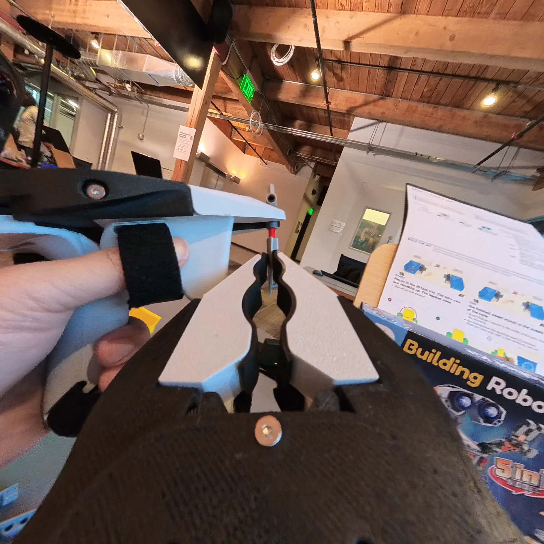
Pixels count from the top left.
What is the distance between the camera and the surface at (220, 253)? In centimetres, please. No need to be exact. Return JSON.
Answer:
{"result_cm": 12}
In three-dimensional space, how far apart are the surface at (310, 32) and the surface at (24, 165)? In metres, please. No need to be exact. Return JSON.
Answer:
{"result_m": 3.73}
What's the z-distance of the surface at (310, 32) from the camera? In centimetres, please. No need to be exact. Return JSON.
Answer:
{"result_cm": 262}
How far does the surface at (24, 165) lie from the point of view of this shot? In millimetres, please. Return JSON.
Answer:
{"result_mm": 2759}
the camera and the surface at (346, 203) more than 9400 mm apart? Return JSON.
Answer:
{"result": false}
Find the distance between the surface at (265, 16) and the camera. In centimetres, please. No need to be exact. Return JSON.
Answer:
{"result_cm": 277}
